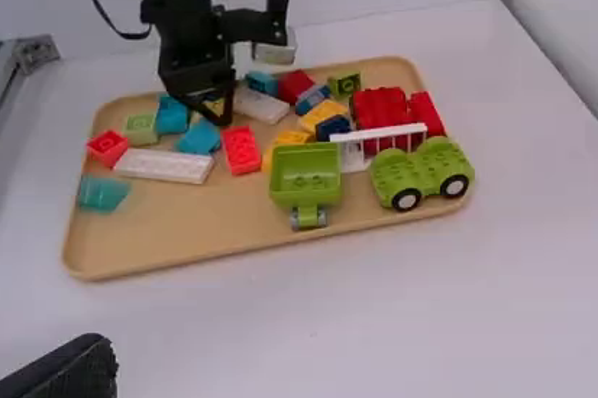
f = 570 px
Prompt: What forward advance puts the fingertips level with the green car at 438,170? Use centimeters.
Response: 40.9 cm

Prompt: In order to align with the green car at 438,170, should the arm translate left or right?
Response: right

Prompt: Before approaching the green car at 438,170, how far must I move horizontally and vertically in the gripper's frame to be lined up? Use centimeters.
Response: right: 4.8 cm / down: 17.5 cm

